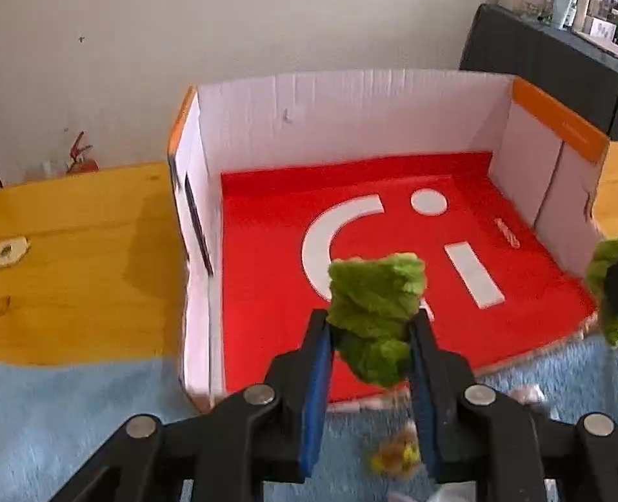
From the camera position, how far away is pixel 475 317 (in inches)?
9.48

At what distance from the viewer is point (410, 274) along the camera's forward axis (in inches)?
4.01

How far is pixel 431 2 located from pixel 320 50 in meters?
0.400

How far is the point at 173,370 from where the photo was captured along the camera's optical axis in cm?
22.9

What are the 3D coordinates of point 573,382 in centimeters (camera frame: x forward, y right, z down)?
(20.0, 16.2, 8.8)

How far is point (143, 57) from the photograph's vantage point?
1.054m

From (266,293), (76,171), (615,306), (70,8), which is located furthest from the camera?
(76,171)

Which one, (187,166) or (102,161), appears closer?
(187,166)

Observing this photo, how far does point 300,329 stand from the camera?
0.245 m

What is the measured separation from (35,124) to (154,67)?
0.513 meters

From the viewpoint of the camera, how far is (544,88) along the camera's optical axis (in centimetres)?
84.4

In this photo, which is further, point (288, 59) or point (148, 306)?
point (288, 59)

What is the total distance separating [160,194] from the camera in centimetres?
36.7

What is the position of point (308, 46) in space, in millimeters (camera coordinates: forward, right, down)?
(1120, -18, -635)

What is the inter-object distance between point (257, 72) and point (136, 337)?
1.100 m

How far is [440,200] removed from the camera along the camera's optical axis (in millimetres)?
332

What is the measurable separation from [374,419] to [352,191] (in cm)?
20.6

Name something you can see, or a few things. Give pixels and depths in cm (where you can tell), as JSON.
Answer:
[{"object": "round wooden table", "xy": [65, 238], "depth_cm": 32.6}, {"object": "small tag", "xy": [7, 252]}, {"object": "fuzzy green plush toy", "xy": [376, 315], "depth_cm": 10.6}, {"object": "open cardboard box", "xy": [342, 122], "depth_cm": 31.5}]
